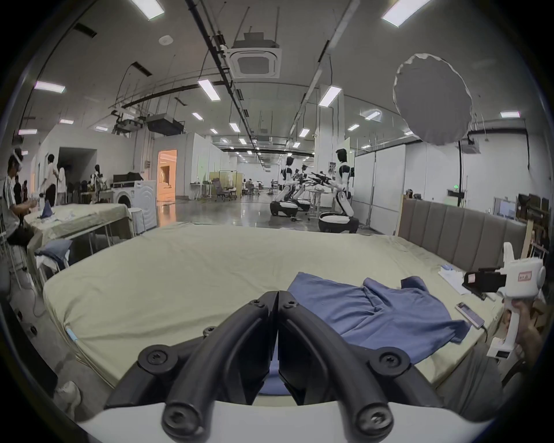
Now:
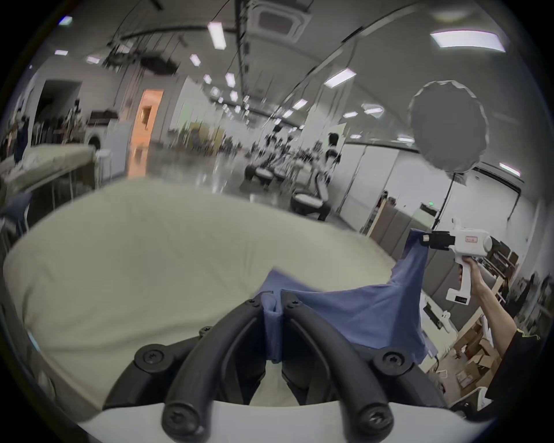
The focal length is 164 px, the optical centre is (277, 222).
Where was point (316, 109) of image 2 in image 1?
[320, 132]
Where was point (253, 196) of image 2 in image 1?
[283, 228]
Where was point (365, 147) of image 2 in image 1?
[374, 153]
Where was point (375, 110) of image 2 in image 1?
[373, 114]
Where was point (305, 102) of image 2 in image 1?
[308, 129]
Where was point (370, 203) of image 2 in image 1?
[396, 205]
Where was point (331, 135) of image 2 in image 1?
[338, 152]
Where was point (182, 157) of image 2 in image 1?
[209, 206]
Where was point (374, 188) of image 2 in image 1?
[394, 190]
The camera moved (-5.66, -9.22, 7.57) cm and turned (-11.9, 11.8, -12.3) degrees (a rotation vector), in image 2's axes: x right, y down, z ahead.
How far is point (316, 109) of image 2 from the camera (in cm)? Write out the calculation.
Match in image 1: (320, 132)
Lens distortion: too large to triangulate
Depth ≈ 524.1 cm
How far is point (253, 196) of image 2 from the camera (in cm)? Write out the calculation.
Match in image 1: (283, 228)
Lens distortion: small
Without the rotation = (283, 228) rotated by (11.9, -11.8, 12.3) degrees = (251, 191)
Shift in y = 191 - 196 = -5 px, too small to triangulate
Depth ≈ 309.0 cm
